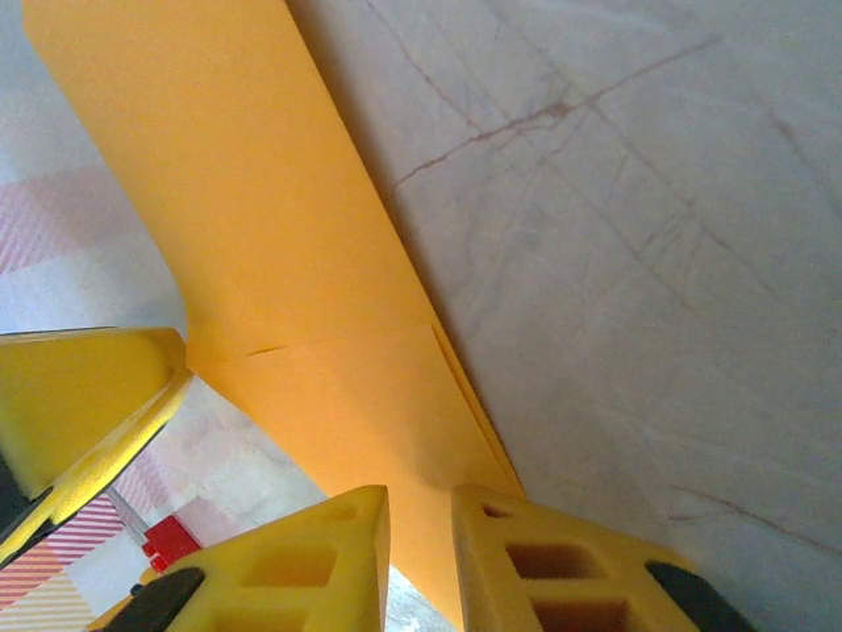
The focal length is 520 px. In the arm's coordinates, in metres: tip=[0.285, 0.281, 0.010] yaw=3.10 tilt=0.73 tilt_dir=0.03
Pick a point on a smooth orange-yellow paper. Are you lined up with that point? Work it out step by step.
Smooth orange-yellow paper: at (203, 102)
Going straight down, the gripper lands at: (439, 498)
Offset right in the image ≈ -0.054 m
Offset up in the image ≈ 0.065 m
Image right, in the arm's axes = (cos(yaw), sin(yaw)) = (cos(3.10), sin(3.10)) = (-0.999, 0.042)
Image up, in the arm's axes = (-sin(yaw), cos(yaw)) = (-0.042, -0.999)
Move = offset right × image right + offset up × image up = -0.054 × (-0.999, 0.042) + 0.065 × (-0.042, -0.999) = (0.051, -0.067) m
Goal = tip + move = (0.285, 0.281) + (0.051, -0.067) = (0.336, 0.214) m
Distance to move = √(0.051² + (-0.067)²) = 0.084 m
Lined up (within 0.02 m)? 0.084 ≥ 0.02, so no
